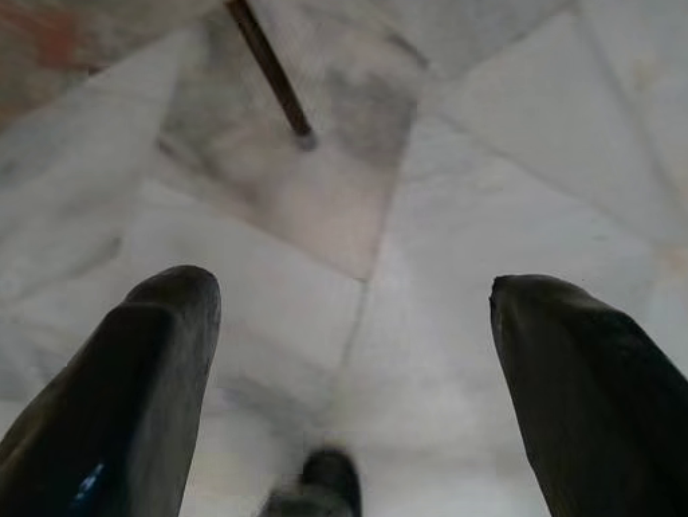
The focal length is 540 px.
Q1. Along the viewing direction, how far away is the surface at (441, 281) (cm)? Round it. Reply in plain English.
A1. In camera coordinates, the surface at (441, 281) has a depth of 67cm.

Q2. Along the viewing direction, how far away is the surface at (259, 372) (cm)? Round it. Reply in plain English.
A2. In camera coordinates, the surface at (259, 372) has a depth of 66cm.

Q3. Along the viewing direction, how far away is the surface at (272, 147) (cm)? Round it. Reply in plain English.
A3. In camera coordinates, the surface at (272, 147) has a depth of 69cm.

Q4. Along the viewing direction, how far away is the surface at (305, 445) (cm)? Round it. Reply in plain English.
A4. In camera coordinates, the surface at (305, 445) has a depth of 64cm.

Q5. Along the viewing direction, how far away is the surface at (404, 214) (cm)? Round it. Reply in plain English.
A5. In camera coordinates, the surface at (404, 214) has a depth of 68cm.

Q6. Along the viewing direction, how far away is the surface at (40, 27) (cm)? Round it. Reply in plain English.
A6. In camera coordinates, the surface at (40, 27) has a depth of 39cm.

